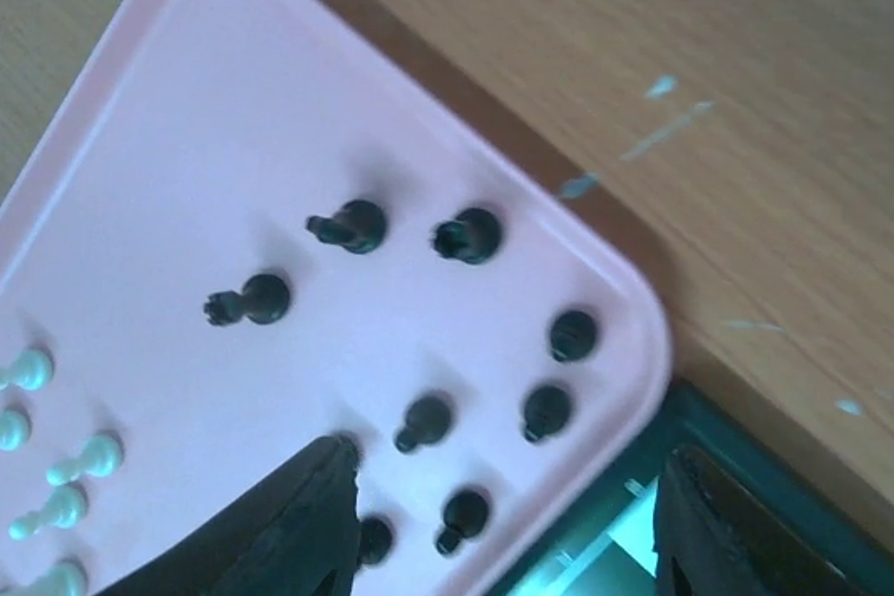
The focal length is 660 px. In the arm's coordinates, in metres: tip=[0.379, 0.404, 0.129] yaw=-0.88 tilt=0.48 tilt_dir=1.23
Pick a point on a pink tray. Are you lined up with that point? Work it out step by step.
Pink tray: at (230, 113)
Spot straight below the gripper: (606, 344)
Error right in the image ~ -0.131 m
Error up in the image ~ 0.075 m
Image right, in the arm's axes = (cos(yaw), sin(yaw)) = (cos(-0.88), sin(-0.88)) = (0.637, -0.771)
Image up, in the arm's axes = (-sin(yaw), cos(yaw)) = (0.771, 0.637)
Move = error right * image right + error up * image up = -0.131 * (0.637, -0.771) + 0.075 * (0.771, 0.637) = (-0.026, 0.149) m
Target = tip + move = (0.379, 0.404) + (-0.026, 0.149) = (0.353, 0.553) m
Distance to move = sqrt((-0.026)**2 + 0.149**2) = 0.151 m
Lined up (within 0.02 m)? 0.151 >= 0.02, so no
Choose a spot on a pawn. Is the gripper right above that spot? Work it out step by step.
Pawn: at (29, 372)
Spot straight below the gripper: (606, 344)
Error right in the image ~ -0.219 m
Error up in the image ~ -0.021 m
Image right, in the arm's axes = (cos(yaw), sin(yaw)) = (cos(-0.88), sin(-0.88)) = (0.637, -0.771)
Image up, in the arm's axes = (-sin(yaw), cos(yaw)) = (0.771, 0.637)
Move = error right * image right + error up * image up = -0.219 * (0.637, -0.771) + (-0.021) * (0.771, 0.637) = (-0.156, 0.155) m
Target = tip + move = (0.379, 0.404) + (-0.156, 0.155) = (0.223, 0.559) m
Distance to move = sqrt((-0.156)**2 + 0.155**2) = 0.220 m
Lined up (within 0.02 m)? 0.220 >= 0.02, so no
